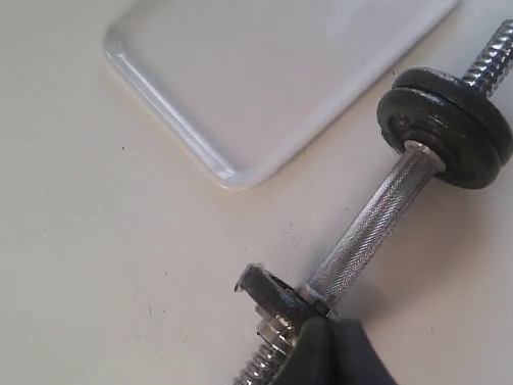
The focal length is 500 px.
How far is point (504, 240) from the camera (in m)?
0.363
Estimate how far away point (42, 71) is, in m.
0.442
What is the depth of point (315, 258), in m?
0.373
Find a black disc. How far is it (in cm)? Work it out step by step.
Location: (424, 117)
Edges: (383, 98), (497, 175)
Span in pixels = sqrt((497 - 383)^2 + (175 - 98)^2) = 138 px
Real span ≈ 8.8 cm
Depth = focal length * real span / span in pixels = 500 * 8.8 / 138 = 31.9 cm
